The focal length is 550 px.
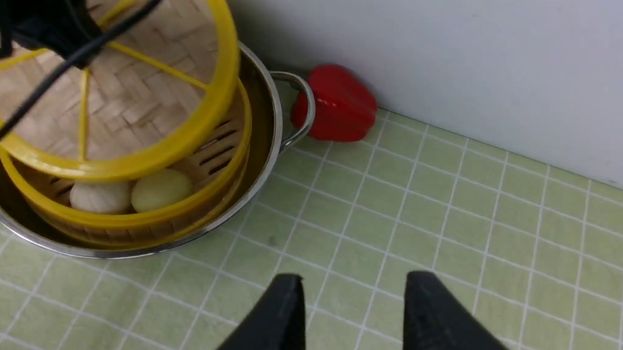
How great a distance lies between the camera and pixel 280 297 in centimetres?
10.2

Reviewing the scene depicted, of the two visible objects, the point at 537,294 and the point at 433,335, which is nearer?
the point at 433,335

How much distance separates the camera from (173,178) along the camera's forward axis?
0.482m

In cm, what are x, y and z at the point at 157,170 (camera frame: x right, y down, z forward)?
(-11.9, -0.4, 43.5)

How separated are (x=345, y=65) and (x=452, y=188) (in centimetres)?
18.0

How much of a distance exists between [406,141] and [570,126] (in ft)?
0.569

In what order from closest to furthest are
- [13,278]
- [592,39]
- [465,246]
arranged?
[592,39]
[13,278]
[465,246]

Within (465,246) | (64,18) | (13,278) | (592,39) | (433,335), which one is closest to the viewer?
(433,335)

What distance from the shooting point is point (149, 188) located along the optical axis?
474 mm

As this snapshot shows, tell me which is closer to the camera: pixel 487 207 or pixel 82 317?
pixel 82 317

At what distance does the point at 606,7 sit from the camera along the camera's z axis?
0.440 metres

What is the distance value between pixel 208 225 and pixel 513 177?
1.141ft

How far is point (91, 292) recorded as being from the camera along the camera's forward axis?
0.513m

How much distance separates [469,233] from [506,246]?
40mm

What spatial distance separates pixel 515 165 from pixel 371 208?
0.181 meters

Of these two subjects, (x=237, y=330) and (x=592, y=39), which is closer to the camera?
(x=237, y=330)

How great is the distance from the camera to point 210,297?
1.705ft

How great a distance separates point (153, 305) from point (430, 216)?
0.287m

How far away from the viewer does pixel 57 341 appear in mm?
490

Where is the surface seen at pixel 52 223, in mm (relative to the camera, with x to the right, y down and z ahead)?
(-220, 41, 485)

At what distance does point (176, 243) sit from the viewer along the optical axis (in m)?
0.473

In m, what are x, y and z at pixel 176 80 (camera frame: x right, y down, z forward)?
(-0.109, -0.076, 0.452)

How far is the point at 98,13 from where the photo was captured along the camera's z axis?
0.461m
